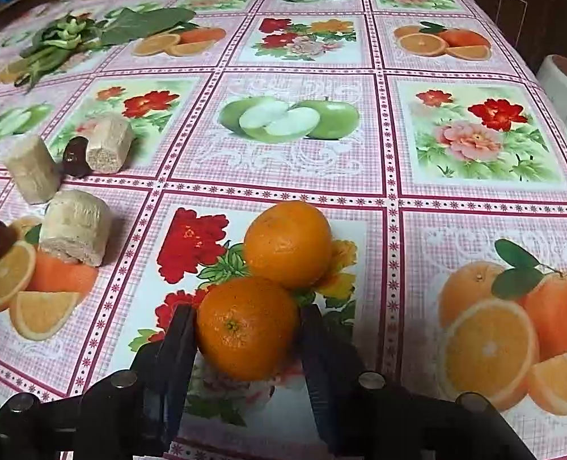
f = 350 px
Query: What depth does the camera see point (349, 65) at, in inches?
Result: 9.3 in.
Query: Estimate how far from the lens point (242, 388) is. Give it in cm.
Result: 12.0 cm.
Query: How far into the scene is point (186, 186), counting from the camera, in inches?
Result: 7.0 in.
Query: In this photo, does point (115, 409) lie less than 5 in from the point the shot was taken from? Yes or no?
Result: Yes.
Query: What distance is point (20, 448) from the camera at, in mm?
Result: 46 mm.
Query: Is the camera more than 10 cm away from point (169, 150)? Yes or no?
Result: Yes.
